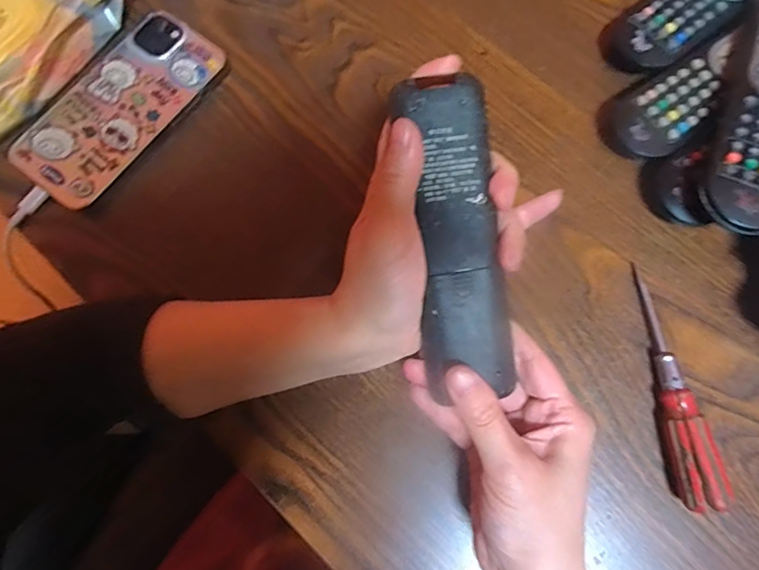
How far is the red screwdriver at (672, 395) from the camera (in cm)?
28.1
